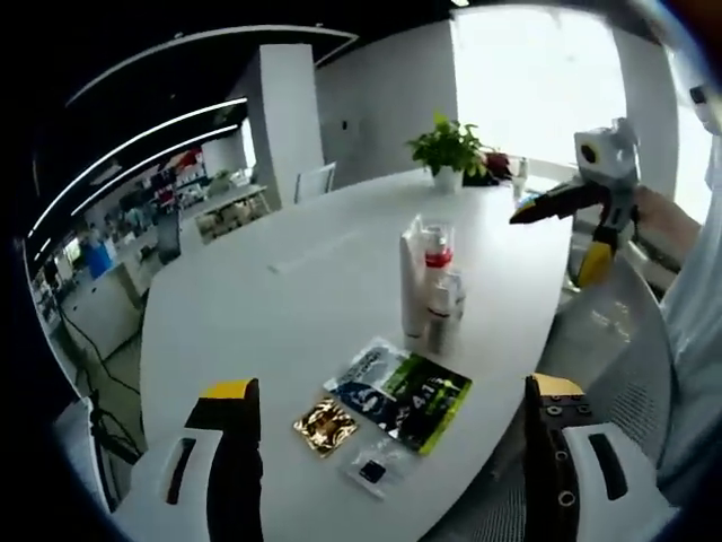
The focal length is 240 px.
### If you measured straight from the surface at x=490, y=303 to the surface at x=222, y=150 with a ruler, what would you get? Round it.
roughly 5.8 metres

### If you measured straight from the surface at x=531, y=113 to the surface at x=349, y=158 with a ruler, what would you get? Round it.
roughly 2.4 metres

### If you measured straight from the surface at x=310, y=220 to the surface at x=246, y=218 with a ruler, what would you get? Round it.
roughly 3.3 metres

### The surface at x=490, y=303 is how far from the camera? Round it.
roughly 0.4 metres

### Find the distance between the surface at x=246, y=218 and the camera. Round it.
roughly 3.4 metres

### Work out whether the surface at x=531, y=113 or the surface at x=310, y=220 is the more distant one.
the surface at x=531, y=113

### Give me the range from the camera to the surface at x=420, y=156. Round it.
roughly 1.0 metres

